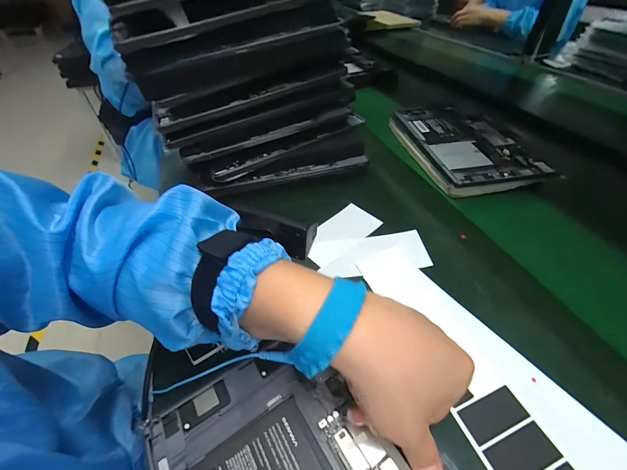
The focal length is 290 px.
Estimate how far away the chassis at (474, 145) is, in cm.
50.1
